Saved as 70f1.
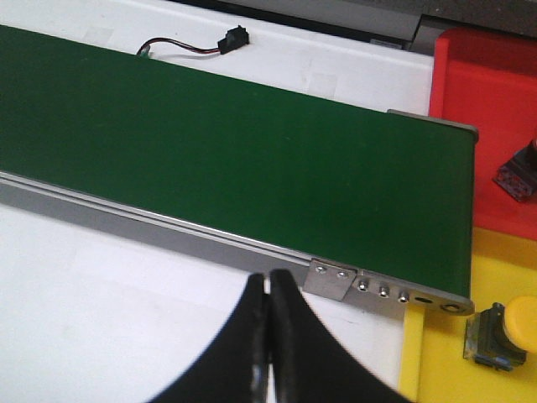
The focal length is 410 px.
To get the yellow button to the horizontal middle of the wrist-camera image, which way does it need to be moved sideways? left
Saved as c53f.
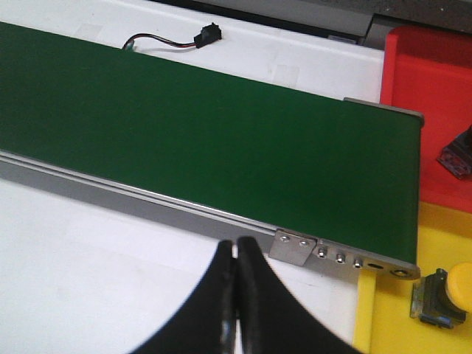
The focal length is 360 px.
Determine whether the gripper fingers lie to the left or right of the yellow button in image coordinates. left
